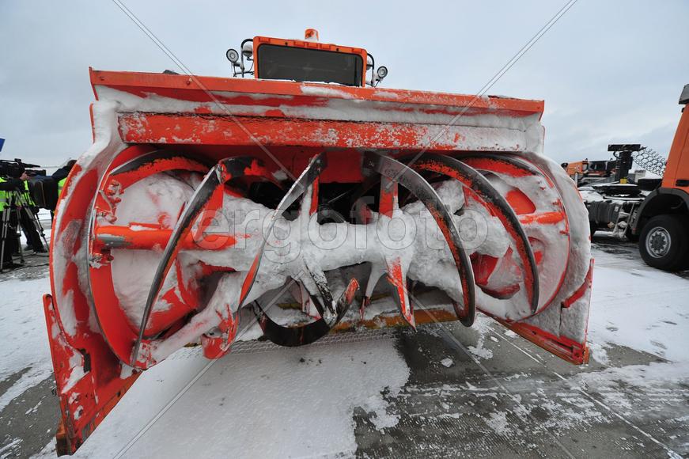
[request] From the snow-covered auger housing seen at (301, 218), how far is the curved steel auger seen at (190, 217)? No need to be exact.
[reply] 0.6 meters
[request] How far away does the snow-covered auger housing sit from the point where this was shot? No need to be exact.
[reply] 2.1 meters
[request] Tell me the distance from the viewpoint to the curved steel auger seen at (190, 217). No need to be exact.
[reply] 1.8 meters
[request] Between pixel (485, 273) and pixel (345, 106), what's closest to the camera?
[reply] pixel (345, 106)
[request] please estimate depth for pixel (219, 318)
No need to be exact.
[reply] 2.0 meters
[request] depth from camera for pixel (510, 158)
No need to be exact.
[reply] 2.4 meters
